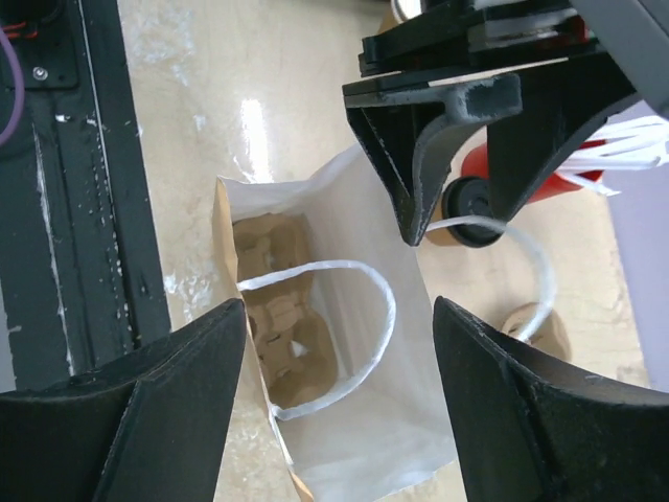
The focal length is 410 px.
(1) Quick one: depth of the spot at <500, 351>?
Solution: 93 mm
(2) Where along the depth axis is the spot at <49, 261>, counting from the camera?
Solution: 431 mm
(3) Is the spot at <37, 54> or the spot at <236, 347> the nearer one?
Solution: The spot at <236, 347>
(4) Give me the direct distance from the spot at <49, 261> to the spot at <500, 351>.
Solution: 485 mm
